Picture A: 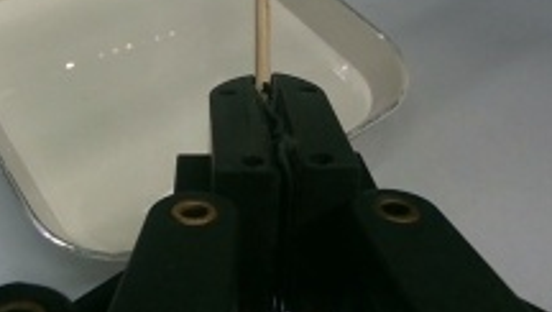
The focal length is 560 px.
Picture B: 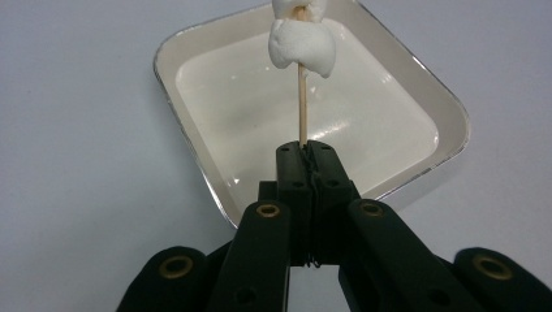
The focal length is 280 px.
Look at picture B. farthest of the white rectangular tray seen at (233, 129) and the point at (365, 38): The point at (365, 38).
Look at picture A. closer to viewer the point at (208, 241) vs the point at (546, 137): The point at (208, 241).
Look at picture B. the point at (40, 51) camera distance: 7.6 inches.
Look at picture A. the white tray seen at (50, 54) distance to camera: 8.4 inches.
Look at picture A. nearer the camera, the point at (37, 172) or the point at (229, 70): The point at (37, 172).
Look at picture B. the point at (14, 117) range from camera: 6.6 inches.
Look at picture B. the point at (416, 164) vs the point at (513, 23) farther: The point at (513, 23).
